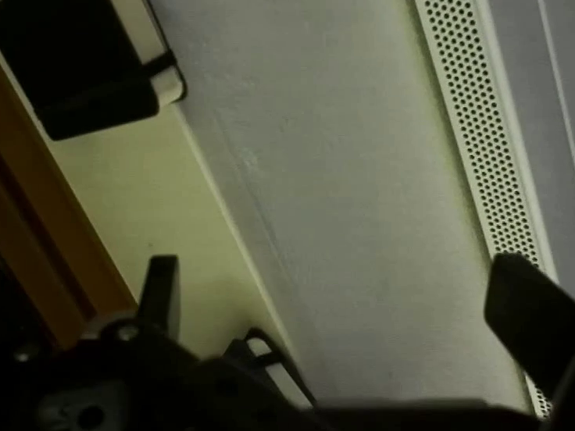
Q: distance from camera to the point at (541, 79)? Round it.
A: 15 inches
Q: distance from camera to the small black book at (77, 51)? Round it.
A: 9 inches
Q: distance from camera to the point at (214, 118)? Round it.
A: 10 inches
Q: distance from camera to the point at (433, 82)? Round it.
A: 14 inches
Q: distance from camera to the point at (333, 309)? Round it.
A: 12 inches
